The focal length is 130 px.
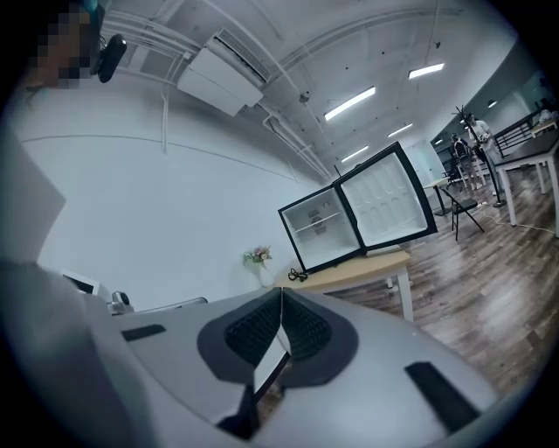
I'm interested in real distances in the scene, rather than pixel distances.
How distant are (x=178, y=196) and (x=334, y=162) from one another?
5014mm

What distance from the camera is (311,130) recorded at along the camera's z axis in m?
3.522

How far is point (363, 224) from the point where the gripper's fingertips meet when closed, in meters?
0.735

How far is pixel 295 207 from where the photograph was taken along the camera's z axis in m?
0.880

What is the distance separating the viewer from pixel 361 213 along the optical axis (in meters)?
0.673

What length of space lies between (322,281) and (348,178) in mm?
585

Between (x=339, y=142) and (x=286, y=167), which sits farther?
(x=339, y=142)

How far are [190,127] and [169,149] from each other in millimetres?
531

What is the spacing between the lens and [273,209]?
1.755 meters

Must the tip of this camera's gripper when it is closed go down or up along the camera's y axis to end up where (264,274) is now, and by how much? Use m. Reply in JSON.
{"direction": "down", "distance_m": 0.327}

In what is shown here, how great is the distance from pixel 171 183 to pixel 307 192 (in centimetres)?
294.0

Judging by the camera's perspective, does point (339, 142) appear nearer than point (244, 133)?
No

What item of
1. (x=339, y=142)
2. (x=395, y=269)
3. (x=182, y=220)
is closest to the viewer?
(x=395, y=269)

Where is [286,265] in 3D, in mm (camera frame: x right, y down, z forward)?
(43, 452, 1422)

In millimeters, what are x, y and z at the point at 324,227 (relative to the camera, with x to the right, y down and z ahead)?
(325, 18, 1006)

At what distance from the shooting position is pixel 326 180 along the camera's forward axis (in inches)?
189.26

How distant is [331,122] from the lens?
3.349 metres

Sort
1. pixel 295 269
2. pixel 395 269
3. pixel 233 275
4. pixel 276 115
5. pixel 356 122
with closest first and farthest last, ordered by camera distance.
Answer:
pixel 395 269 < pixel 233 275 < pixel 295 269 < pixel 276 115 < pixel 356 122

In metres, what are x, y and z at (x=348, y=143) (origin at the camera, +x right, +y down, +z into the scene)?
(2.409, -3.028, 4.135)

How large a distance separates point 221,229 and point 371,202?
106.6 cm

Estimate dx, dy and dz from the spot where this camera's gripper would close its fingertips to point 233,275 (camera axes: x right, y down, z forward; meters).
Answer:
(-0.367, 0.329, 0.822)

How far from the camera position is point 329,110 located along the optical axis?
80.45 inches

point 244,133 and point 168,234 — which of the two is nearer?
point 168,234

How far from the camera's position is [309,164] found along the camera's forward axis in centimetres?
363.6

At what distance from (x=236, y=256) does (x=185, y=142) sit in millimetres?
1242

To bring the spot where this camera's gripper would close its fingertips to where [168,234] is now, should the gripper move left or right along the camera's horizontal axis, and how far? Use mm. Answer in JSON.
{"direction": "left", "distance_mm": 726}

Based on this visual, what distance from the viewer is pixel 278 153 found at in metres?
2.826
